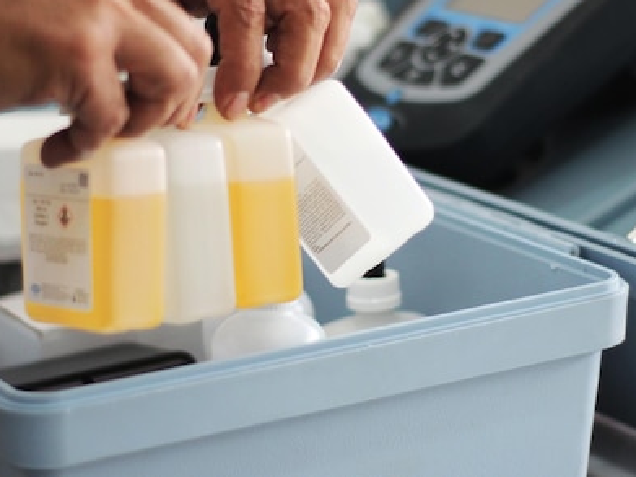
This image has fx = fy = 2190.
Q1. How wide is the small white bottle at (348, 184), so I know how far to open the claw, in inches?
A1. 2.0 inches.

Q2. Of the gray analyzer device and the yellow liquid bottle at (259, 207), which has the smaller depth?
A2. The yellow liquid bottle.

